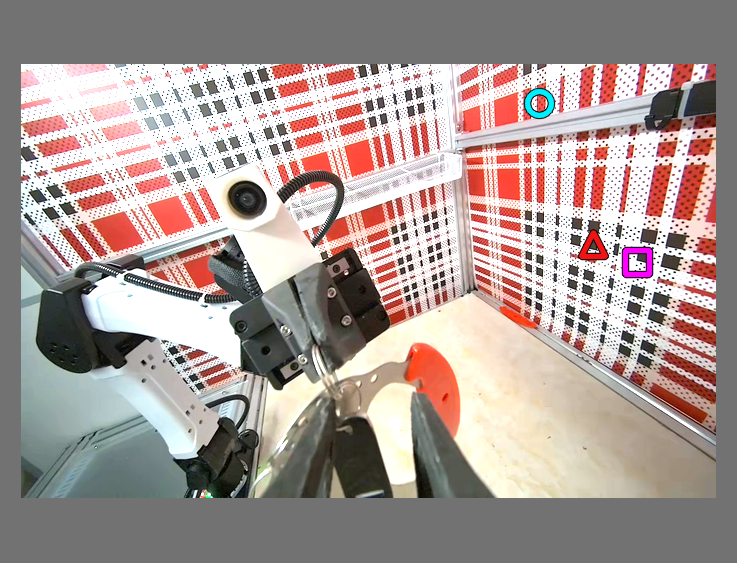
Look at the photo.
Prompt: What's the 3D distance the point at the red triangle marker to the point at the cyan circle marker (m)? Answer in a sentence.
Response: The 3D distance between the point at the red triangle marker and the point at the cyan circle marker comes to 0.279 meters.

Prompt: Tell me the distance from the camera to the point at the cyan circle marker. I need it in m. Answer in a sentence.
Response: The image puts the point at the cyan circle marker at a depth of 0.472 meters.

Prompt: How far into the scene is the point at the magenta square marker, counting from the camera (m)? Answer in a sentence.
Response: The estimated depth of the point at the magenta square marker from the camera is 0.421 meters.

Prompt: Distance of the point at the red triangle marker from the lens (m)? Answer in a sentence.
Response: Looking through the camera, the point at the red triangle marker is about 0.476 meters away.

